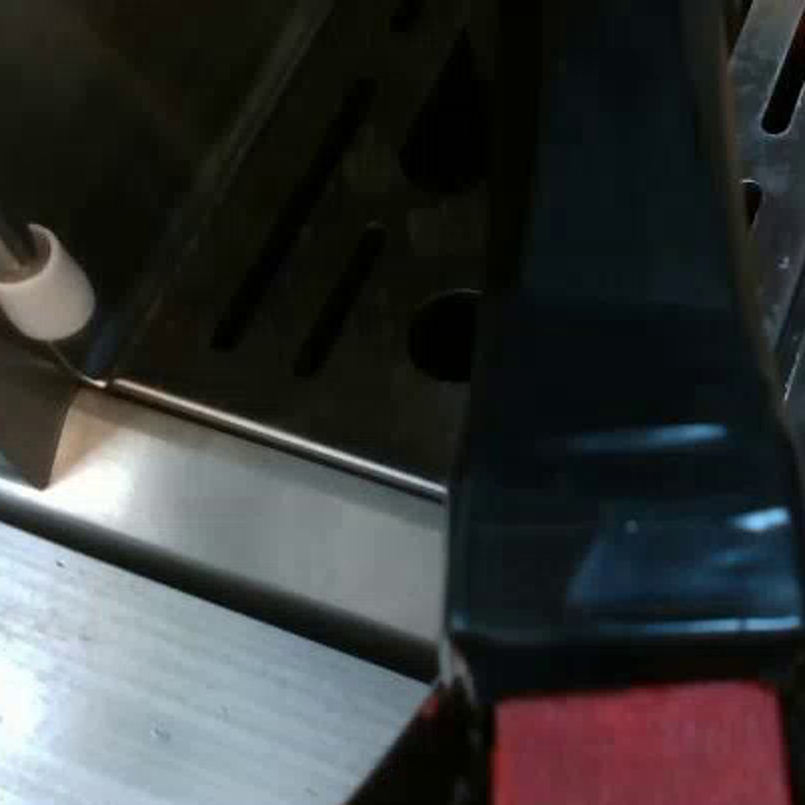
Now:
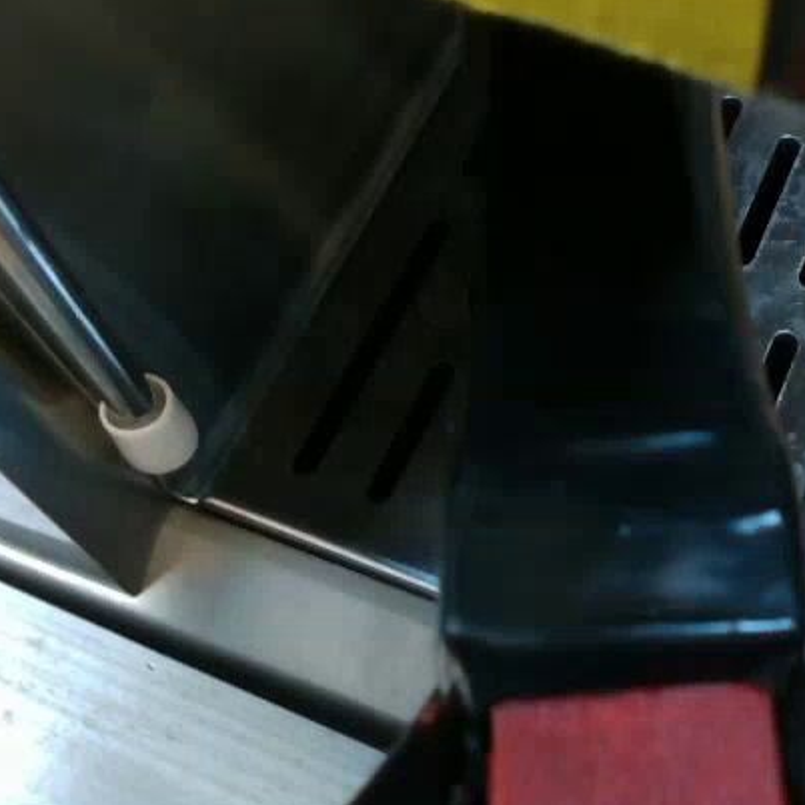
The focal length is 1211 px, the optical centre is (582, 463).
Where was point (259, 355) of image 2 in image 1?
[171, 226]
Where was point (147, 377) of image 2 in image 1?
[29, 226]
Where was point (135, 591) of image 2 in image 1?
[39, 482]
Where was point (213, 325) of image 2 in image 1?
[111, 182]
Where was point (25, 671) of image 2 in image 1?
out of view
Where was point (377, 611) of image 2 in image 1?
[308, 492]
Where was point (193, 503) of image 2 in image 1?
[101, 387]
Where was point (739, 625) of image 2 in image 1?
moved
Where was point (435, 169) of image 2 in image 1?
[361, 28]
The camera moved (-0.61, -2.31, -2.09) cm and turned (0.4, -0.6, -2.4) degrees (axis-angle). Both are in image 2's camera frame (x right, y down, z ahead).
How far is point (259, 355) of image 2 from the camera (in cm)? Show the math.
Same point in image 1: (171, 226)
Lens distortion: small
With the camera's turn undone = (171, 226) rotated by (-0.4, 0.6, 2.4) degrees = (196, 219)
Parallax in y = 219 - 355 = -136 px
Pixels from centre = 219 - 463 = -244 px
Depth = (focal length * move down - pixels from centre * move ahead) / parallax = (1211 * (-2.31) - (-244) * (-2.09)) / (-136) = (-2797.41 - 509.96) / (-136) = -3307.37 / (-136) = 24.3 cm
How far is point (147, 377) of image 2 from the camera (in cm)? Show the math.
Same point in image 1: (29, 226)
Lens distortion: small
With the camera's turn undone = (29, 226) rotated by (-0.4, 0.6, 2.4) degrees = (55, 213)
Parallax in y = 213 - 377 = -164 px
Pixels from centre = 213 - 463 = -250 px
Depth = (focal length * move down - pixels from centre * move ahead) / parallax = (1211 * (-2.31) - (-250) * (-2.09)) / (-164) = (-2797.41 - 522.5) / (-164) = -3319.91 / (-164) = 20.2 cm
